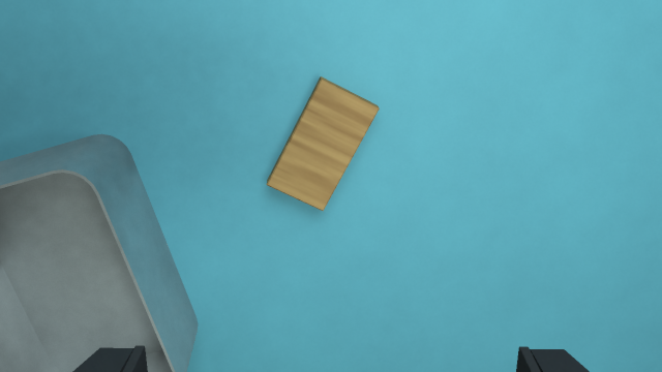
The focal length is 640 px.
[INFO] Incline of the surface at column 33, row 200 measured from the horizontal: 0°
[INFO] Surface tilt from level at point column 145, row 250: 90°
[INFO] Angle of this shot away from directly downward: 19°
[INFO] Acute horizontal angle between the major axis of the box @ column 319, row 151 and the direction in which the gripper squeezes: 63°
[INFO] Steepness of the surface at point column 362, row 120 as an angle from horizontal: 0°
